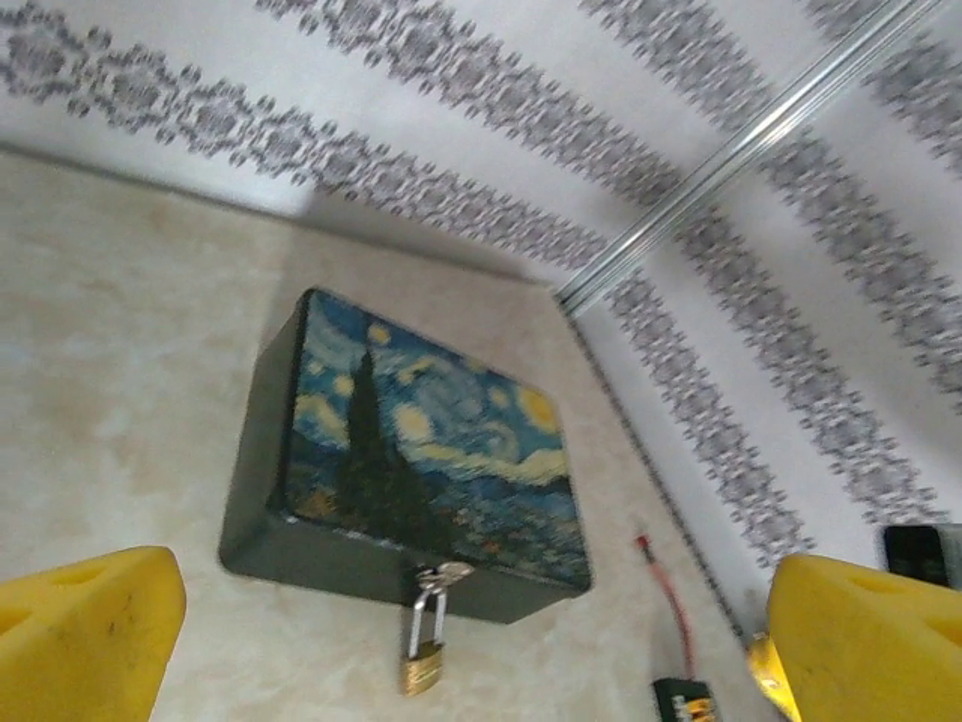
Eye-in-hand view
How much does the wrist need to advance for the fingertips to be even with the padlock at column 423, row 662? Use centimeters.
roughly 18.2 cm
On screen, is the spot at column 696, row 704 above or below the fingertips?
below
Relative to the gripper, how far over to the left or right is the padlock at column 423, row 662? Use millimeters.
32 mm left
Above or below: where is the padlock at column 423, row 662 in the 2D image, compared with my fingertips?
below
